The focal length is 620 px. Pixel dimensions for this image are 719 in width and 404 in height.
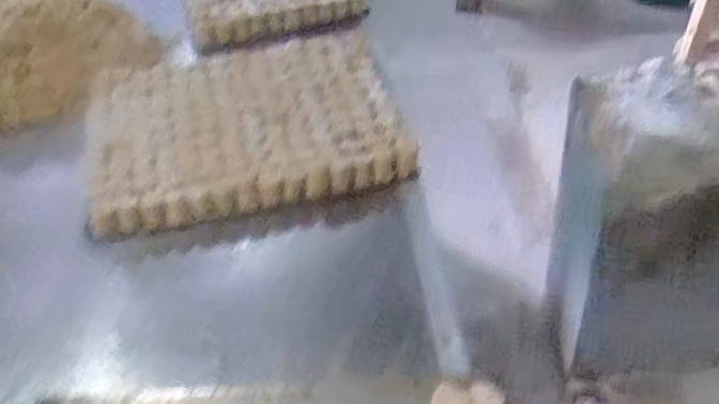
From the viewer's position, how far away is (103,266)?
2.450 ft

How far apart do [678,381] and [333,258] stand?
3.562ft

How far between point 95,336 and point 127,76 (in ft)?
1.454

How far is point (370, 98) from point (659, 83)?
51.2 centimetres

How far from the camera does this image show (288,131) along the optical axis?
2.854ft

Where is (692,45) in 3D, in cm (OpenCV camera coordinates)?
(87.1, -41.0, 160.9)

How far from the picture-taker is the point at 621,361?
1.446 metres

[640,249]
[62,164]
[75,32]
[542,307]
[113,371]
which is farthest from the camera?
[542,307]

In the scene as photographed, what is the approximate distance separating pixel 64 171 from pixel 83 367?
0.343m

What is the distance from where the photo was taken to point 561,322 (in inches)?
58.08

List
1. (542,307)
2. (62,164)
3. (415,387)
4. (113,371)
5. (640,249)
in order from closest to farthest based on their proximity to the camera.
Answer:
(415,387), (113,371), (62,164), (640,249), (542,307)

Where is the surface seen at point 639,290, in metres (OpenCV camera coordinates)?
(0.595, 0.188, 1.309)

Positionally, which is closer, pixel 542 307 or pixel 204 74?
pixel 204 74

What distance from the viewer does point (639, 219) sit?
114.7 cm

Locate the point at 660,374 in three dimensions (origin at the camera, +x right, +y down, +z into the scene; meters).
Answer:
(0.712, 0.409, 1.456)

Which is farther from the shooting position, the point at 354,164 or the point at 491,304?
the point at 491,304

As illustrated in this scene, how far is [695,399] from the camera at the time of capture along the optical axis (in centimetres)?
146.4

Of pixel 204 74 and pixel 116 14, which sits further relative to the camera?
pixel 116 14

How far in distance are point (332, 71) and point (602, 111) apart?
486 millimetres

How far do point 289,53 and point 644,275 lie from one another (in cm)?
85.3

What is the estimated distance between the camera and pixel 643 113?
104.9cm

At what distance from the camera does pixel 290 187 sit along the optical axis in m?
0.807

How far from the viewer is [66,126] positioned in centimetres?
92.6
